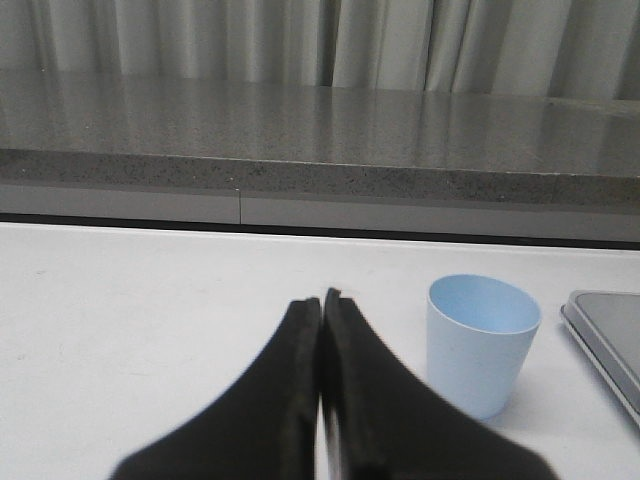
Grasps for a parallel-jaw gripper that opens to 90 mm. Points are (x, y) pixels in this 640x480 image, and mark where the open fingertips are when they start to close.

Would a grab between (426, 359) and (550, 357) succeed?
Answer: Yes

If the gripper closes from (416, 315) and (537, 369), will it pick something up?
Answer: Yes

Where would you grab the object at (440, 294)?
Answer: [[413, 319], [544, 354]]

